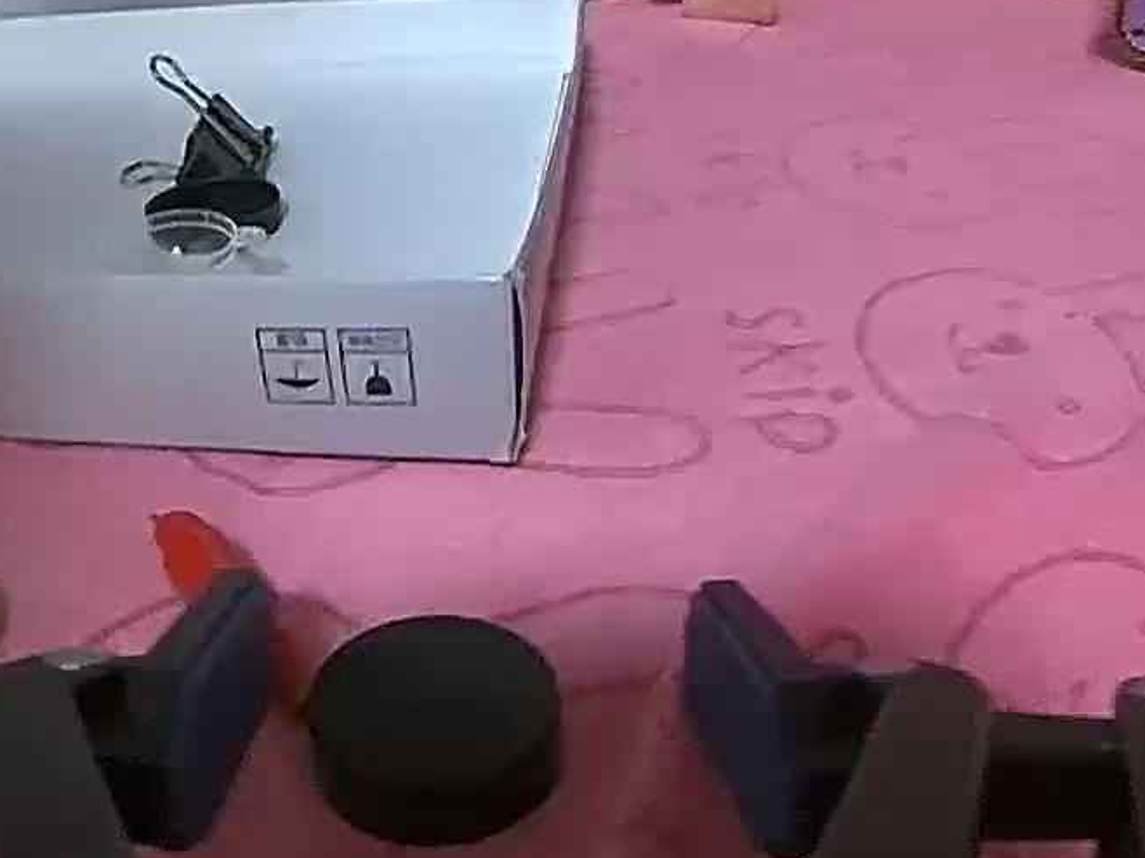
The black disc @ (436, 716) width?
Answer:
1.3 inches
